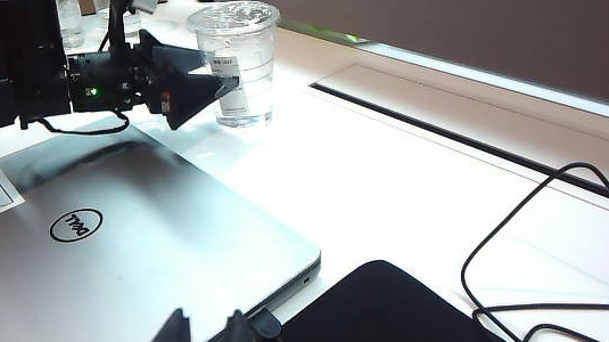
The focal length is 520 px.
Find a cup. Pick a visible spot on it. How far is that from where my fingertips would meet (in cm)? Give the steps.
Where the fingertips would meet: pixel (209, 330), depth ≈ 9.6 cm
Cup: pixel (235, 30), depth ≈ 50.2 cm
Ahead = object depth − fingertip depth = 50.2 − 9.6 = 40.6 cm
Right of the fingertips ≈ -1.3 cm
Down from the fingertips ≈ -13.2 cm
Distance = √(ahead² + right² + down²) = √(40.6² + (-1.3)² + (-13.2)²) = 42.7 cm
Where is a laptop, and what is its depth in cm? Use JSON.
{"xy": [44, 298], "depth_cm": 34.6}
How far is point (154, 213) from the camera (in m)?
0.417
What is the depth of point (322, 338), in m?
0.314
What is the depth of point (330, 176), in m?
0.477
